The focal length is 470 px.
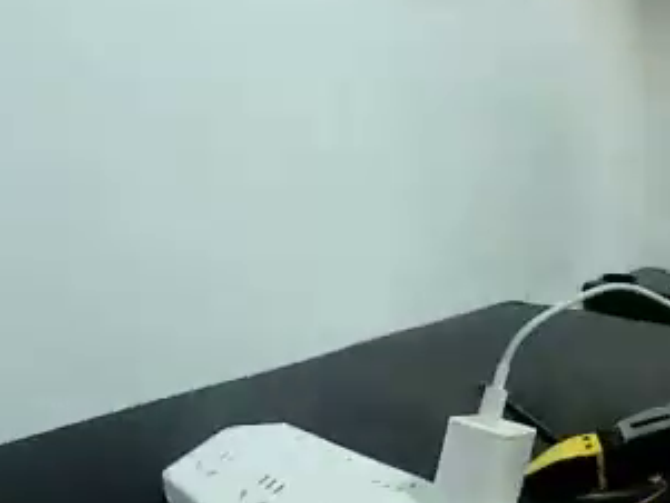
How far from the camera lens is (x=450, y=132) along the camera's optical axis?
763mm

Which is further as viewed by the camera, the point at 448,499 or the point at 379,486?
the point at 379,486

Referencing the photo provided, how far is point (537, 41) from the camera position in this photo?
992 mm

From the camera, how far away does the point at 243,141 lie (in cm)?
50.5

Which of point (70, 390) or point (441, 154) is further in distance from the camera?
point (441, 154)

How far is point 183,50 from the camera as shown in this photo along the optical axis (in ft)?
1.472

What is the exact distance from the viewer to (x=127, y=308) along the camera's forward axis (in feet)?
1.386

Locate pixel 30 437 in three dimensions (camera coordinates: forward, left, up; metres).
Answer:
(0.345, 0.289, -0.147)

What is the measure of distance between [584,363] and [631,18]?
81.24 inches

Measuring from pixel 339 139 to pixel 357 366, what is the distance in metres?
0.286

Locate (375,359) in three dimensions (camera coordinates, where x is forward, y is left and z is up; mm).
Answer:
(554, -48, -129)

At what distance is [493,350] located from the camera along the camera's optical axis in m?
0.569

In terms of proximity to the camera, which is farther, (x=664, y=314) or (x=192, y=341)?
(x=664, y=314)

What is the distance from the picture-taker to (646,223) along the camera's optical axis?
1924 mm

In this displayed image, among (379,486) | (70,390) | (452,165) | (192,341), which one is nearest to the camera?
(379,486)

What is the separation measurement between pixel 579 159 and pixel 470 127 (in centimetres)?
59.1

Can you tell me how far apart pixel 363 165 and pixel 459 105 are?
0.268m

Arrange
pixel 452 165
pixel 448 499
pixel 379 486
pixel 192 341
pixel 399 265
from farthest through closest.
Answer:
1. pixel 452 165
2. pixel 399 265
3. pixel 192 341
4. pixel 379 486
5. pixel 448 499

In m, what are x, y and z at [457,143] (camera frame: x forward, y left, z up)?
(0.776, -0.201, 0.191)

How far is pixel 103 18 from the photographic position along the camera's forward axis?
0.385m

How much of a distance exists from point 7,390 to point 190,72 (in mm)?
350

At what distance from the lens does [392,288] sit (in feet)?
2.239

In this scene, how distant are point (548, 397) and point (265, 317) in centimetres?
31.7
